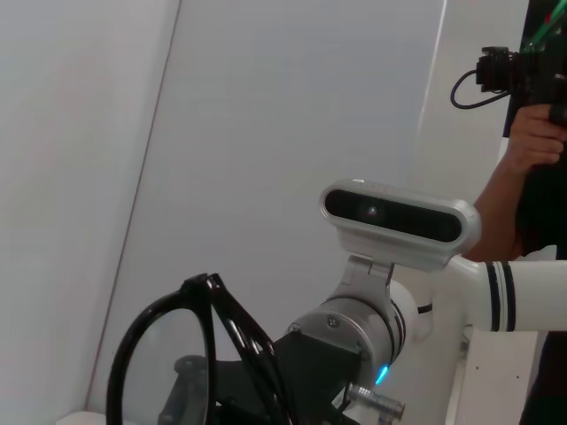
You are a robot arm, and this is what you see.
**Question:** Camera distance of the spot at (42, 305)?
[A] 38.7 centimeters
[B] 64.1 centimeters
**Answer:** B

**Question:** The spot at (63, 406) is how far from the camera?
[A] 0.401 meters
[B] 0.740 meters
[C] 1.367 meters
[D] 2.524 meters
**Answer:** B

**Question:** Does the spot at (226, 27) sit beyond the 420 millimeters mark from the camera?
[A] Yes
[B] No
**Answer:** A

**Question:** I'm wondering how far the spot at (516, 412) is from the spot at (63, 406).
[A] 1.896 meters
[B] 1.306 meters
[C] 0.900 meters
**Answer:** B

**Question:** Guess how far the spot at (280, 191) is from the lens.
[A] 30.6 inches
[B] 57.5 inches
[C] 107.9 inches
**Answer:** A

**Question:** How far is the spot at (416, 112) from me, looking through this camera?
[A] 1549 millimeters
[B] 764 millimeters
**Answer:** B

